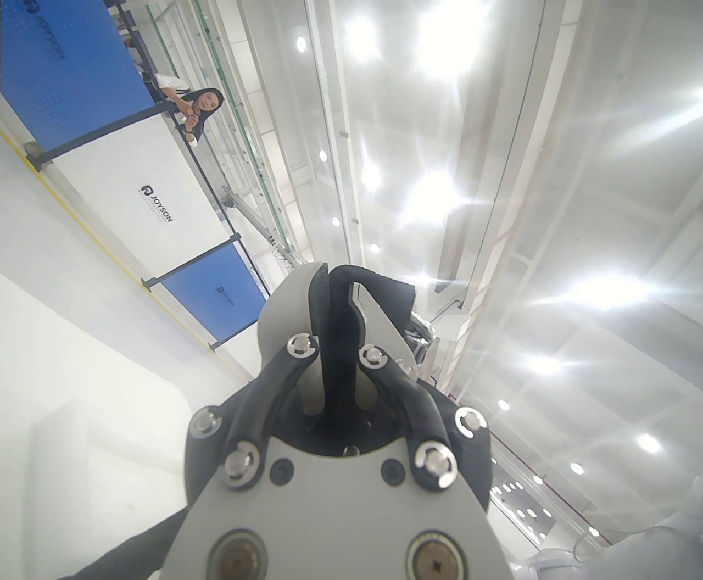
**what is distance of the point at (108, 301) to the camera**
Estimated at 1.97m.

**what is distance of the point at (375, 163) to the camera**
Estimated at 5.06m.

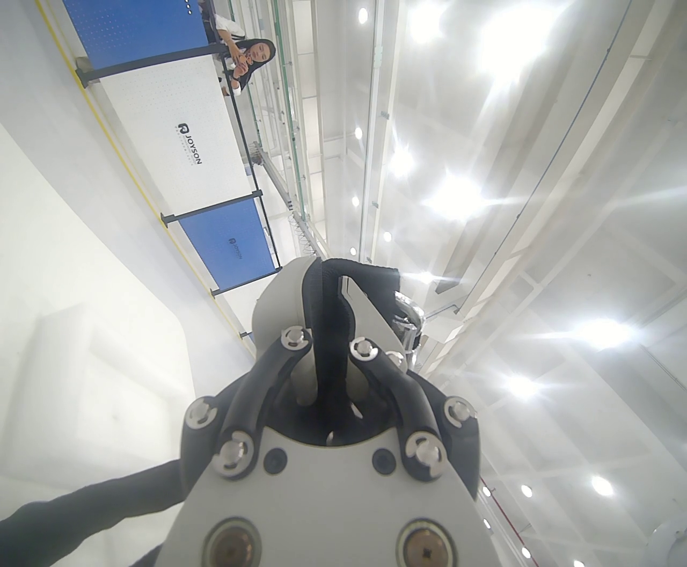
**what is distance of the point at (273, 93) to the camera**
Estimated at 7.32m.

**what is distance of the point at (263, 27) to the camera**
Estimated at 6.60m.

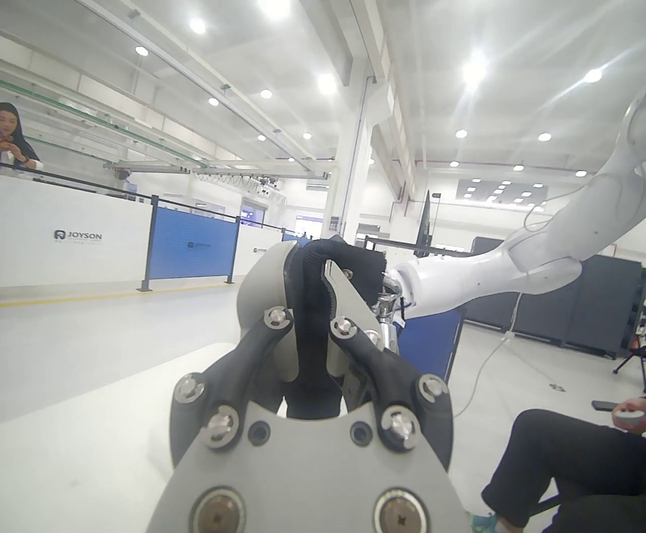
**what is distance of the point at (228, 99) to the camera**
Estimated at 4.13m.

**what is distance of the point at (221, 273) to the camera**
Estimated at 3.93m.

